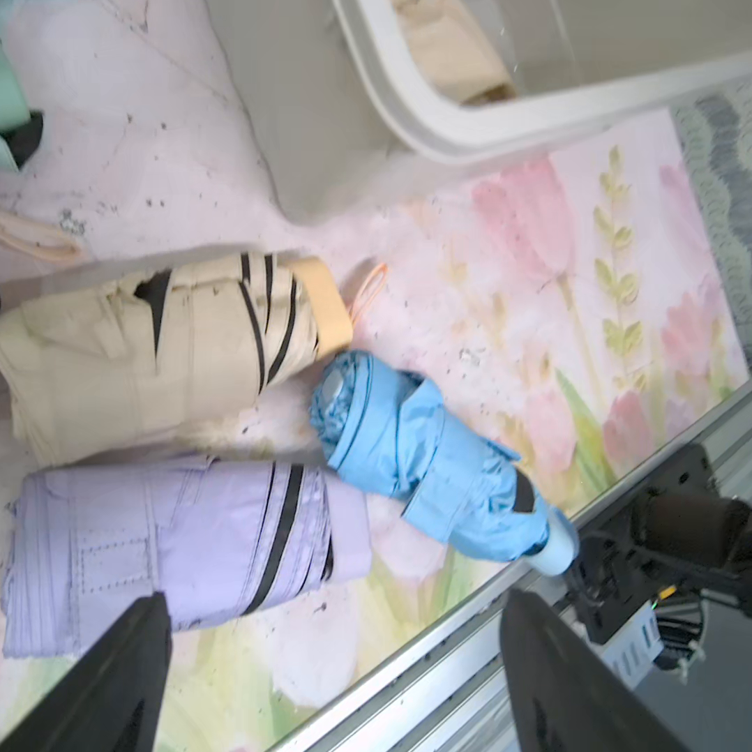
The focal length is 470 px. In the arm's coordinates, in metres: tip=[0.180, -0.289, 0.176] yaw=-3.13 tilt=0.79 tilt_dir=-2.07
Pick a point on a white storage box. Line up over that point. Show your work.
White storage box: pixel (618, 31)
Spot straight below the gripper: (212, 535)
Gap right in the image ≈ 0.249 m
Gap up in the image ≈ 0.298 m
Image right, in the arm's axes = (cos(yaw), sin(yaw)) = (cos(-3.13), sin(-3.13)) = (-1.000, -0.012)
Image up, in the arm's axes = (-sin(yaw), cos(yaw)) = (0.012, -1.000)
Move = gap right × image right + gap up × image up = 0.249 × (-1.000, -0.012) + 0.298 × (0.012, -1.000) = (-0.245, -0.301) m
Target = tip + move = (0.180, -0.289) + (-0.245, -0.301) = (-0.065, -0.590) m
Length of the move = √((-0.245)² + (-0.301)²) = 0.388 m
Lined up before the move (within 0.02 m)? 0.388 ≥ 0.02, so no
